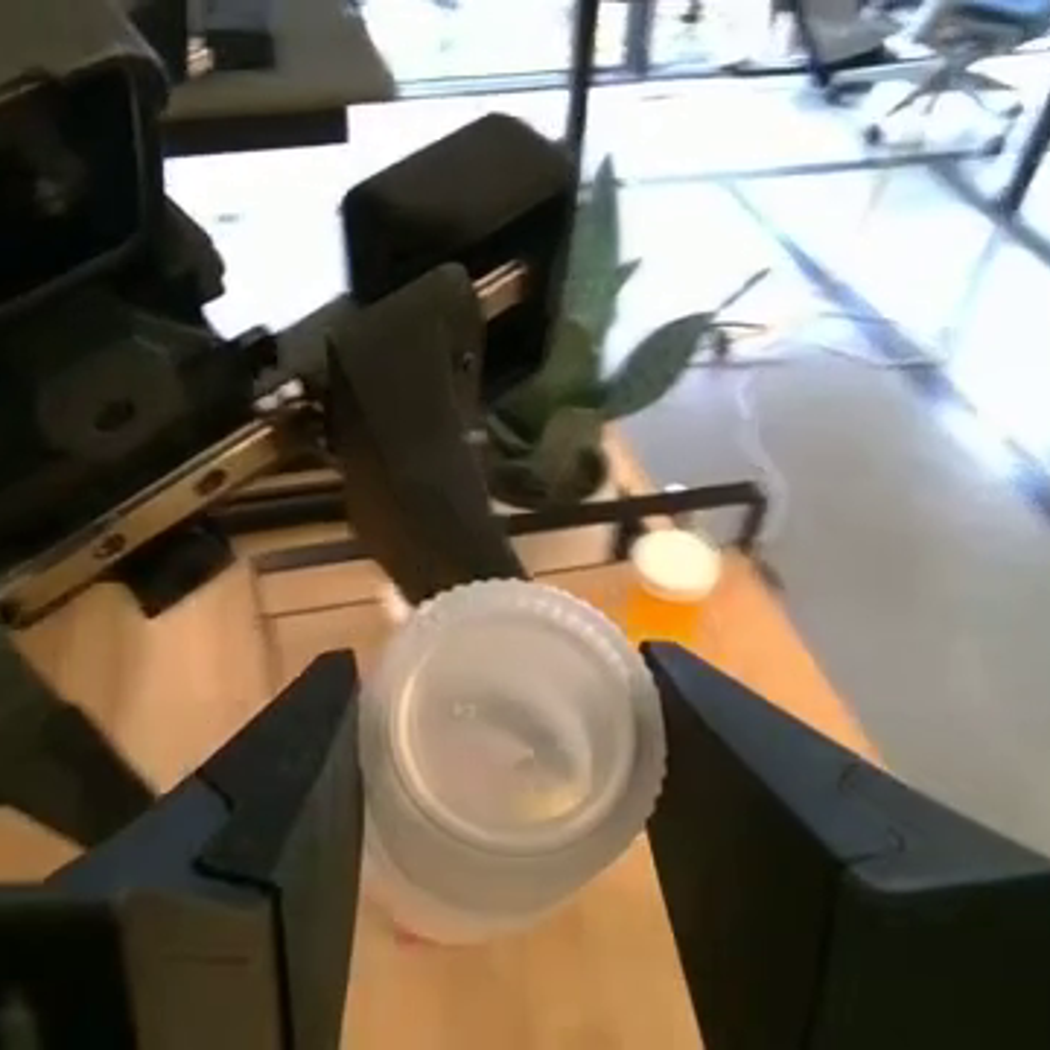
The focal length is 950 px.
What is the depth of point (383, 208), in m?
0.18
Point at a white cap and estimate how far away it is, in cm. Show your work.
Location: (675, 558)
Endpoints: (634, 565), (718, 565)
Size in pixels = 718 − 634 = 84 px
True size ≈ 2.8 cm
Depth = focal length × true size ÷ size in pixels = 950 × 2.8 ÷ 84 = 31.7 cm
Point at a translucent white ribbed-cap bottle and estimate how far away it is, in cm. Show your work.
Location: (514, 730)
Endpoints: (513, 581), (513, 928)
Size in pixels = 928 − 581 = 347 px
True size ≈ 3.8 cm
Depth = focal length × true size ÷ size in pixels = 950 × 3.8 ÷ 347 = 10.4 cm
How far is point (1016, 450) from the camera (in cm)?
207.0
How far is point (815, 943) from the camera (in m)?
0.06
